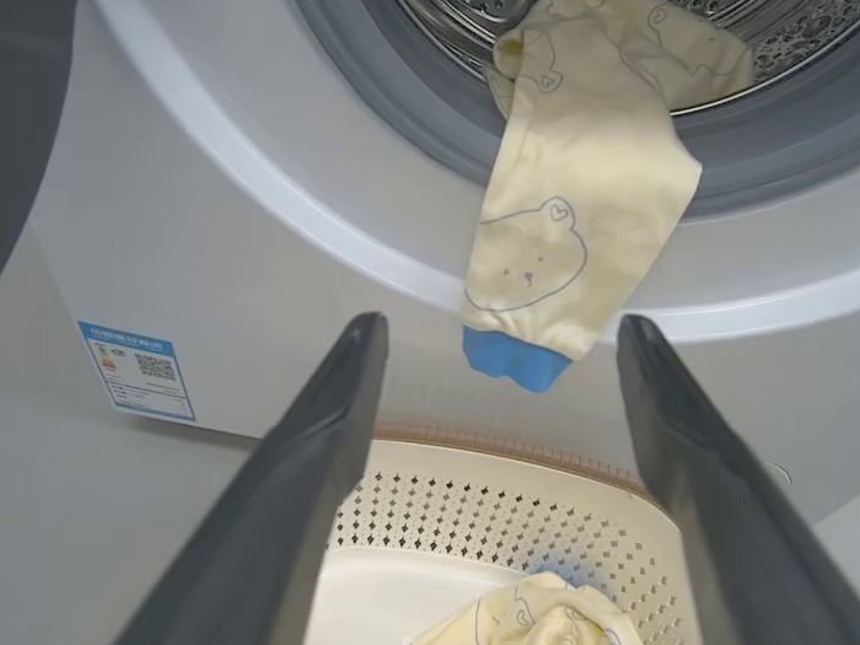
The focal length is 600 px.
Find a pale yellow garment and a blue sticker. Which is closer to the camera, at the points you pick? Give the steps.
Pale yellow garment: pixel (612, 57), depth ≈ 35.1 cm
Blue sticker: pixel (136, 360), depth ≈ 40.2 cm
Depths: 35.1 < 40.2
Closer to the camera: pale yellow garment
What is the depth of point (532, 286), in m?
0.322
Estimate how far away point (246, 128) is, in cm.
28.9
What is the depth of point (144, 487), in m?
0.465
